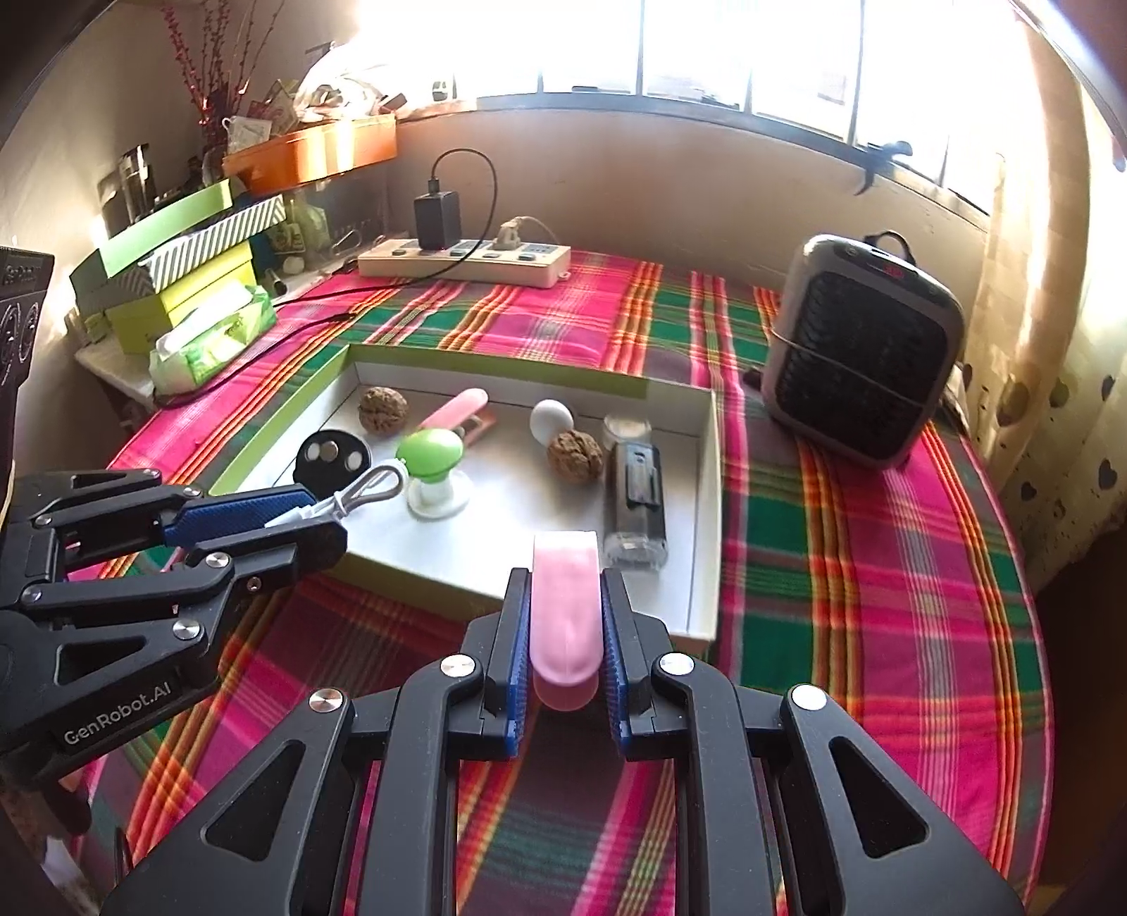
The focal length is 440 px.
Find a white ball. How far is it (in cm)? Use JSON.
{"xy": [549, 418], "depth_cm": 23.2}
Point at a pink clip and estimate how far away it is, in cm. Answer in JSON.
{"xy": [565, 631], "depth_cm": 9.9}
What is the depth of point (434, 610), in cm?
16.9
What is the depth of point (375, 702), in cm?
7.1
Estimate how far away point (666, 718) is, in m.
0.070
